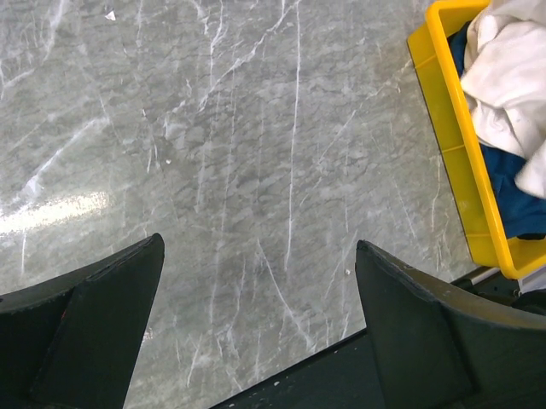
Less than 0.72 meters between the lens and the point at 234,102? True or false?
True.
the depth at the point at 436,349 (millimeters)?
76 millimeters.
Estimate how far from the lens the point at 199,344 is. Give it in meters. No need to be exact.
0.34 meters.
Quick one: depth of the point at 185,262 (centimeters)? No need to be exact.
34 centimeters.
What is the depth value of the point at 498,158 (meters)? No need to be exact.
0.43 meters.
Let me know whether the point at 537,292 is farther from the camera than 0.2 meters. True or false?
True.
